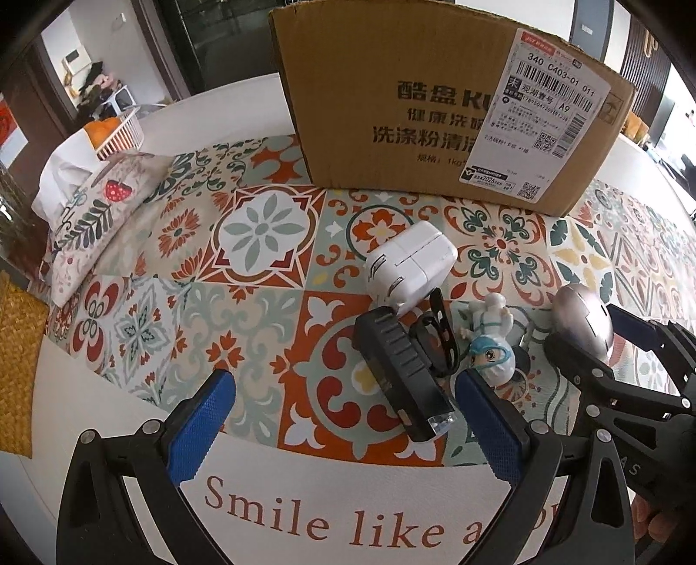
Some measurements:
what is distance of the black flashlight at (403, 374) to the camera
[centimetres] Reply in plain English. Measured from the camera, the black flashlight at (403, 374) is 12 cm away.
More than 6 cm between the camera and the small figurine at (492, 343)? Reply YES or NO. YES
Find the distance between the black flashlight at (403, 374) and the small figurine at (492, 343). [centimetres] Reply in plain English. In the real scene, the black flashlight at (403, 374) and the small figurine at (492, 343) are separated by 5 cm, point to point.
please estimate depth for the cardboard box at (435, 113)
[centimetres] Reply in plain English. The z-distance from the camera to the cardboard box at (435, 113) is 13 cm.
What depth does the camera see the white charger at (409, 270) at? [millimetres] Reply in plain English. Relative to the camera, the white charger at (409, 270) sits at a depth of 121 mm.
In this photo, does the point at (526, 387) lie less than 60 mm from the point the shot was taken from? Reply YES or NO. NO
